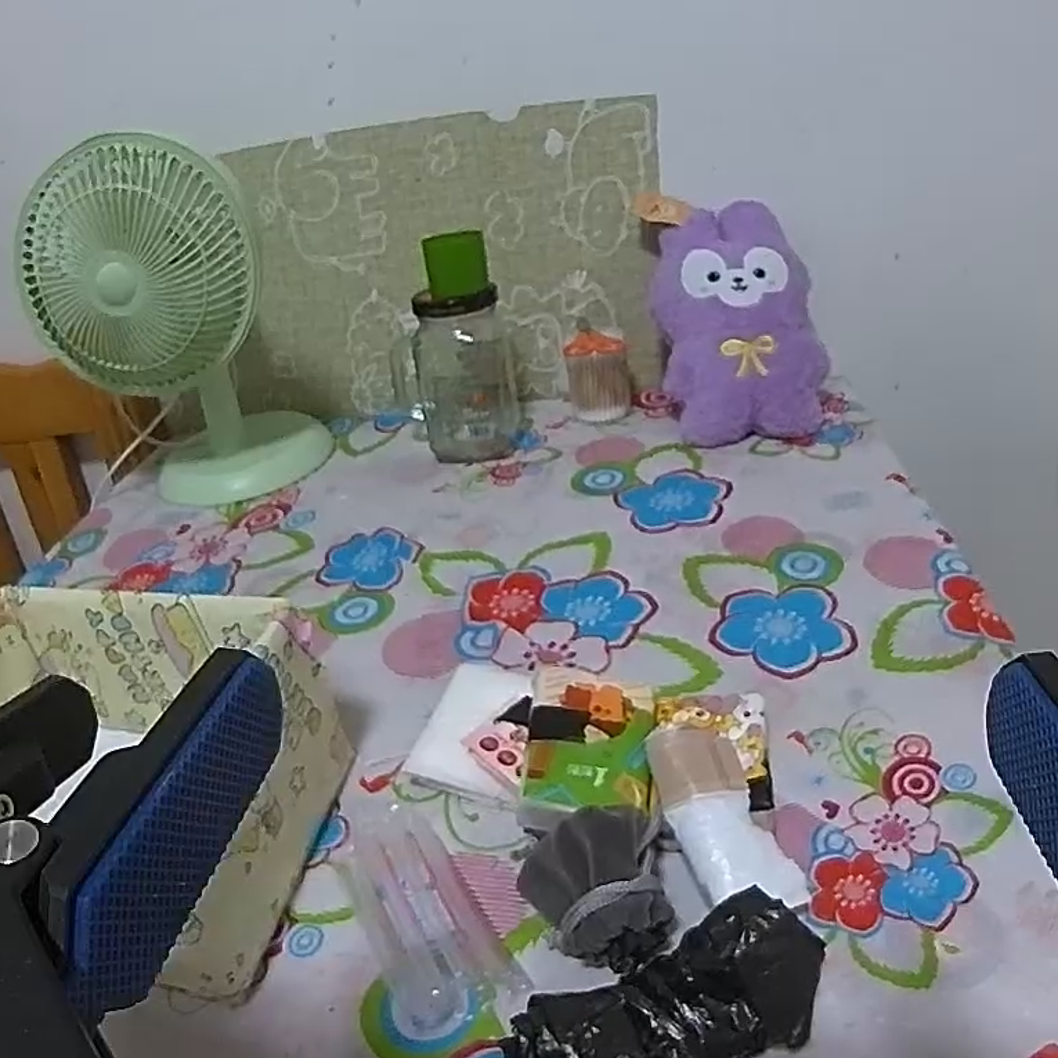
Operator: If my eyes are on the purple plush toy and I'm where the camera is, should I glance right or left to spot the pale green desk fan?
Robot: Left.
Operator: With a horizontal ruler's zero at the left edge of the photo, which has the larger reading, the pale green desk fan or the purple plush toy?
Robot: The purple plush toy.
